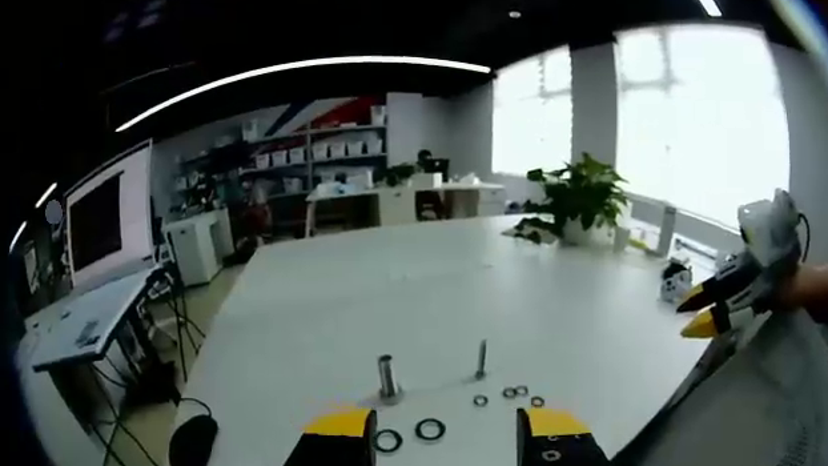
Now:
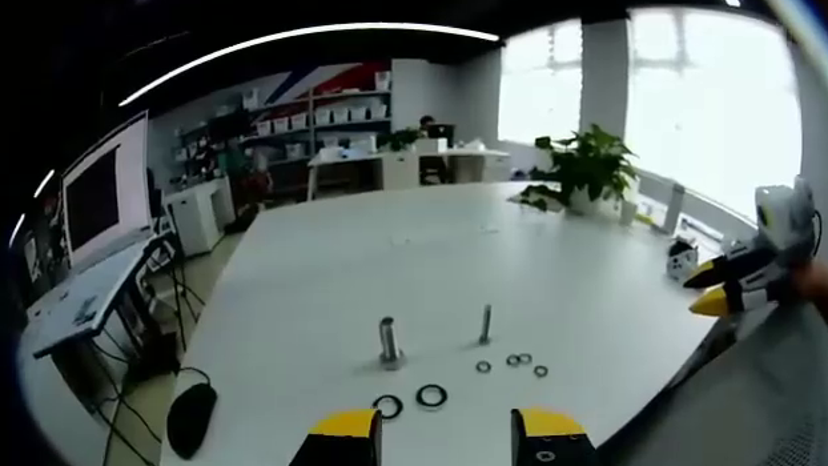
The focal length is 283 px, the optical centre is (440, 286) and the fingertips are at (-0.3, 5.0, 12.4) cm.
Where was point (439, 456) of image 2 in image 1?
out of view
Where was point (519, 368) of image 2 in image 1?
[516, 400]
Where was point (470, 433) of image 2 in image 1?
[469, 464]
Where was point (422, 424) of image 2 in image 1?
[421, 457]
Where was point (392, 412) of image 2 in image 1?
[391, 445]
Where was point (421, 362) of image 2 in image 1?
[419, 397]
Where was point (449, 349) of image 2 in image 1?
[446, 384]
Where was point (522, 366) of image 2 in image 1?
[519, 398]
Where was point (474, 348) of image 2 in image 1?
[471, 382]
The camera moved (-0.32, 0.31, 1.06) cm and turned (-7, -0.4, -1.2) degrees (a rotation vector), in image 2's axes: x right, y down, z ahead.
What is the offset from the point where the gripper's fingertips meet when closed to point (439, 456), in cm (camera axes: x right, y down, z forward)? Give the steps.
In image 1: out of view, so can't triangulate
Estimated depth ≈ 24.5 cm
Right of the camera ≈ -0.1 cm
Down from the camera ≈ 16.9 cm
Offset = (right, down, depth) − fingertips = (-0.1, 16.9, 24.5) − (-0.3, 5.0, 12.4) = (0.2, 11.9, 12.1) cm
Would closing now pinch that exact spot? no
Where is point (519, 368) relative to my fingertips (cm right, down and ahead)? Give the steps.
In image 1: (516, 400)
Lens distortion: small
Without the rotation = (516, 400) rotated by (7, 0.4, 1.2) degrees = (513, 363)
Shift in x = 513 − 519 = -6 px, too small to triangulate
Estimated depth ≈ 34.7 cm
Right of the camera ≈ 10.3 cm
Down from the camera ≈ 10.6 cm
Offset = (right, down, depth) − fingertips = (10.3, 10.6, 34.7) − (-0.3, 5.0, 12.4) = (10.6, 5.6, 22.3) cm
Would closing now pinch that exact spot? no
